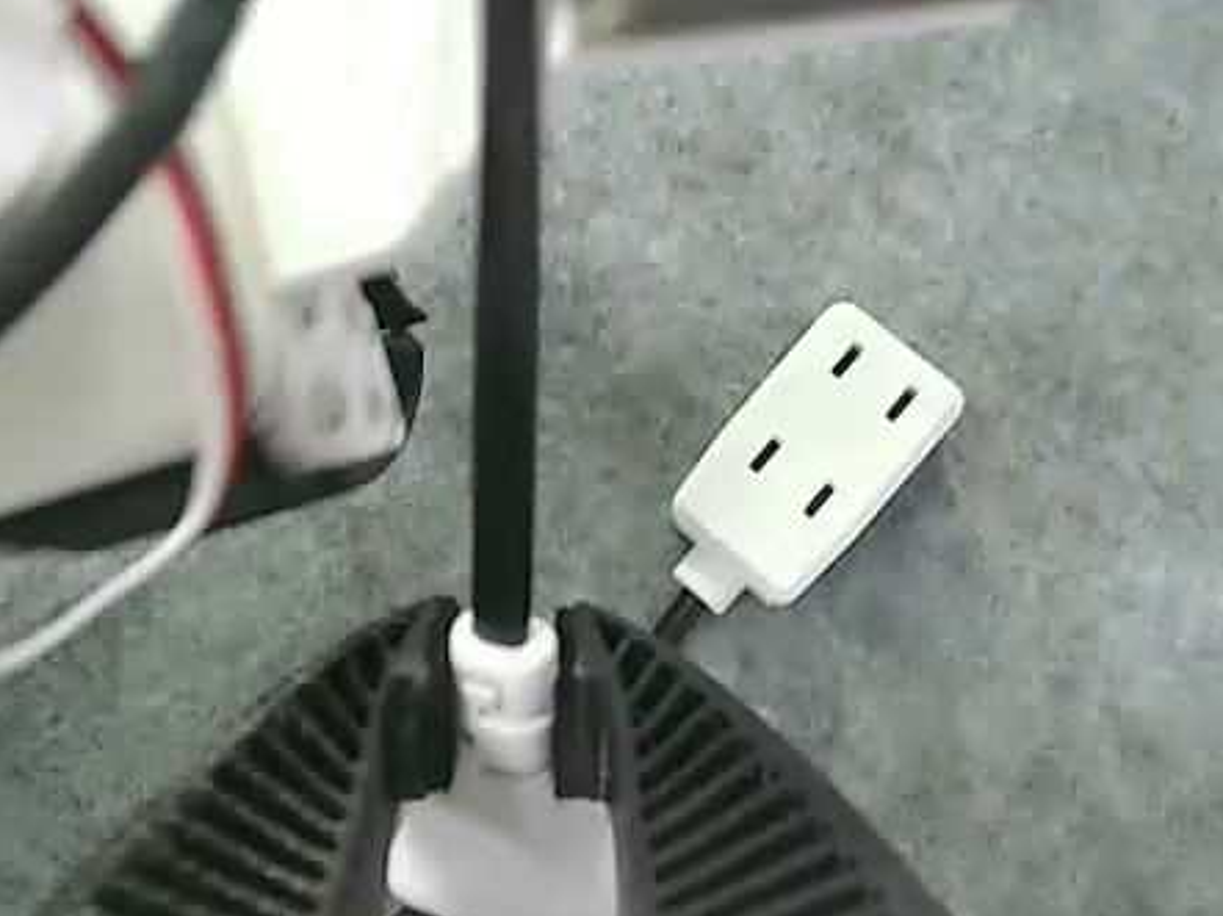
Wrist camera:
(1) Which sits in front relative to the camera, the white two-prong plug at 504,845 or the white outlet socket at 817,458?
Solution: The white two-prong plug.
